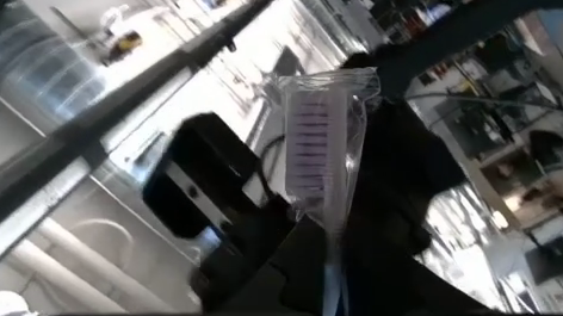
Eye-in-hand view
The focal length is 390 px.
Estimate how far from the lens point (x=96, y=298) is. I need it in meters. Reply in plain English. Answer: 2.08 meters or so.
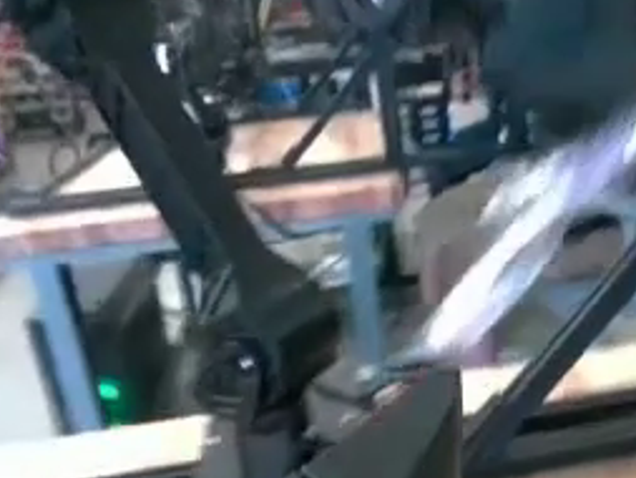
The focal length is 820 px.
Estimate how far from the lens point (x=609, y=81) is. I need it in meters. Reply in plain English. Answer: 0.28 meters or so.
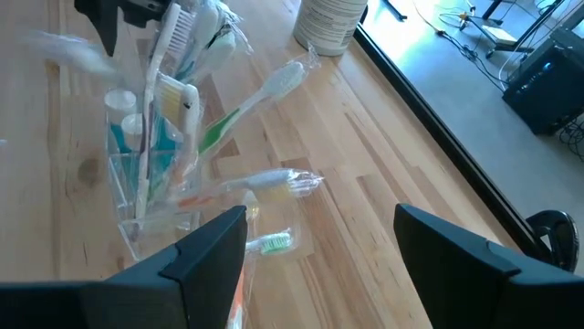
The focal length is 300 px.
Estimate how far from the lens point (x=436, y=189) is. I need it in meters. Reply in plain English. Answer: 0.41 meters or so.
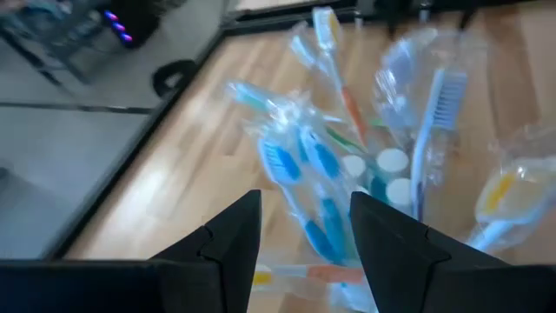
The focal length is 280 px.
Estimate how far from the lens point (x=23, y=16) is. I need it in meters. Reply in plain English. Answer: 2.63 meters or so.
